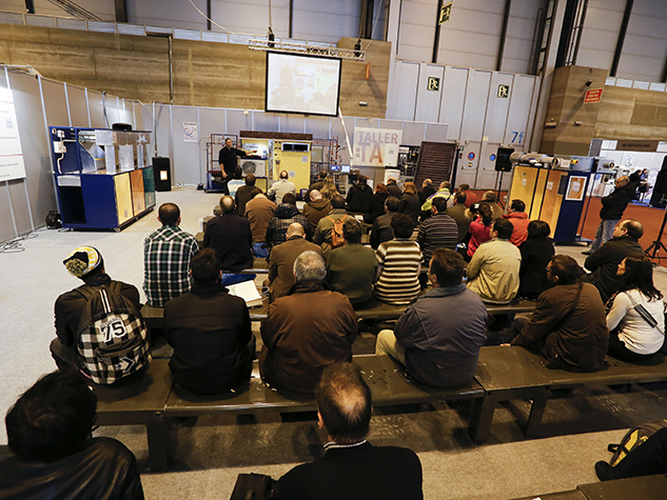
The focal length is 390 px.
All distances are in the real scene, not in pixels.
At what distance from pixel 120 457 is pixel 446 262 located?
6.27 feet

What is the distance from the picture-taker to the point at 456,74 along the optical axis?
15585mm

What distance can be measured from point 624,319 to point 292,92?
11631mm

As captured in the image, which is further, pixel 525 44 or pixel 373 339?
pixel 525 44

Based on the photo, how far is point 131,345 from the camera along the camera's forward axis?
233 cm

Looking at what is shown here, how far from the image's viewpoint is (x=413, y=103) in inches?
615

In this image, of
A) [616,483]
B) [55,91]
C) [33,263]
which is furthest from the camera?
[55,91]

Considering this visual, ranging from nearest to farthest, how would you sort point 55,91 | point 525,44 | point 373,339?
point 373,339
point 55,91
point 525,44

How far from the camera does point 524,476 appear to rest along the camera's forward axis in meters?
2.49

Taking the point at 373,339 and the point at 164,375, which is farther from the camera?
the point at 373,339

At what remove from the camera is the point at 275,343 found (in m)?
2.42

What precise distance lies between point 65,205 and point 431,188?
728 cm

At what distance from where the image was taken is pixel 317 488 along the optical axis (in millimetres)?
1229

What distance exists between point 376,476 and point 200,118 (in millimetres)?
14329

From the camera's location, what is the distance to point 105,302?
2.27m

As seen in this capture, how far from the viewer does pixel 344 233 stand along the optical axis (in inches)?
141

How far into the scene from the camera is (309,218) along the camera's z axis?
6047mm

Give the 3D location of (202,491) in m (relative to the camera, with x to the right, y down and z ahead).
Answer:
(-0.76, 1.41, 2.28)

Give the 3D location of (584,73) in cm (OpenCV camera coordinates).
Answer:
(978, -690, 1507)

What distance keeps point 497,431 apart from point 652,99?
65.6 feet

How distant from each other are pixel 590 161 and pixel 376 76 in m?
8.53

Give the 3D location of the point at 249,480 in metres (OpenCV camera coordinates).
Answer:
(-0.34, 0.93, 1.57)

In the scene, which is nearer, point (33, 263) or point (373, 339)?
point (373, 339)
